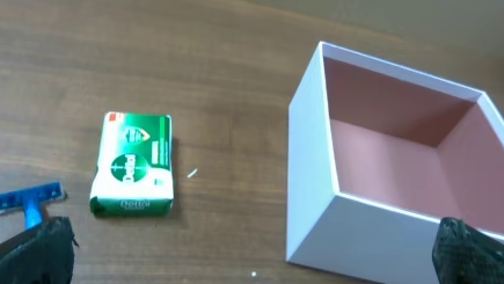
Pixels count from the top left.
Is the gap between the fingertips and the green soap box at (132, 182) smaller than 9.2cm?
no
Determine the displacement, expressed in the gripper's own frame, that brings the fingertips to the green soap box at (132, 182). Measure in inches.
left: 3.5, then down: 3.9, then forward: 5.8
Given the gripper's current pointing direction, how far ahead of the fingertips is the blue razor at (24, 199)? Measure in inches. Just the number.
5.1
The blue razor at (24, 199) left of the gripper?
yes
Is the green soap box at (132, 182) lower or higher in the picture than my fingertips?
higher
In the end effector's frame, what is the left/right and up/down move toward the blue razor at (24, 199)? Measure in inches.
left: 6.2, then down: 3.9
